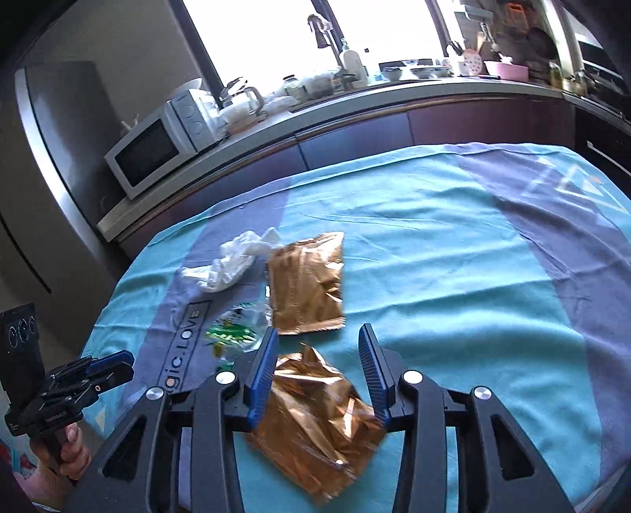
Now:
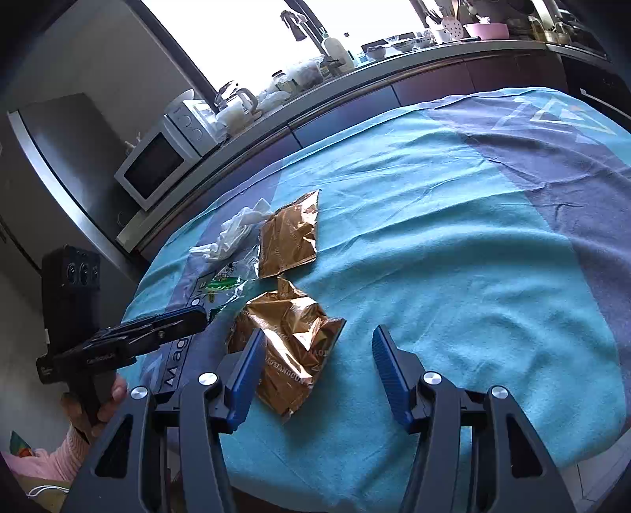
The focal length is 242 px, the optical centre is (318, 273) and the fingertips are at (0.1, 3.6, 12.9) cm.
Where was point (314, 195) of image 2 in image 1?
[337, 240]
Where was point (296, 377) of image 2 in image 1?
[330, 462]
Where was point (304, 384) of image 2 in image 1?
[341, 470]
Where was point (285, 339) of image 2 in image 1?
[318, 422]
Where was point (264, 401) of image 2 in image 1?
[291, 479]
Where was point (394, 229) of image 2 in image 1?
[430, 304]
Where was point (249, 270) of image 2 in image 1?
[258, 317]
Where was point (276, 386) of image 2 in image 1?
[306, 466]
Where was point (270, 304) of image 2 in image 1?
[299, 380]
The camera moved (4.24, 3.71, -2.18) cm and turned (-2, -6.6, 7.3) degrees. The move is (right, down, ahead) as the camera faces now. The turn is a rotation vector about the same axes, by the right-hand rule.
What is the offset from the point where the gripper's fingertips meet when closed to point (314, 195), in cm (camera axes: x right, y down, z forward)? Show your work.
In image 1: (337, 240)
Lens distortion: small
Without the rotation = (337, 240) rotated by (2, 6.6, -7.3) degrees = (361, 227)
Disparity in x = 361 − 314 = 47 px
Pixels from centre = 361 − 318 = 43 px
Depth = (focal length × move right − pixels from centre × move ahead) ÷ disparity = (242 × 4.24 − 43 × (-2.18)) ÷ 47 = (1026.08 − (-93.74)) ÷ 47 = 1119.82 ÷ 47 = 23.8 cm
Right of the camera ≈ -0.4 cm
Down from the camera ≈ -7.9 cm
Offset = (right, down, depth) − fingertips = (-0.4, -7.9, 23.8) − (0.1, 3.6, 12.9) = (-0.5, -11.5, 10.9) cm
Would closing now pinch that exact spot? no
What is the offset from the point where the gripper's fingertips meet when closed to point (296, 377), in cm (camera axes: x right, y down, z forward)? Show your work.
In image 1: (330, 462)
Lens distortion: too large to triangulate
Depth by eye ≈ 11.7 cm
Right of the camera ≈ -1.2 cm
Down from the camera ≈ 5.4 cm
Offset = (right, down, depth) − fingertips = (-1.2, 5.4, 11.7) − (0.1, 3.6, 12.9) = (-1.3, 1.8, -1.2) cm
Would closing now pinch that exact spot? maybe
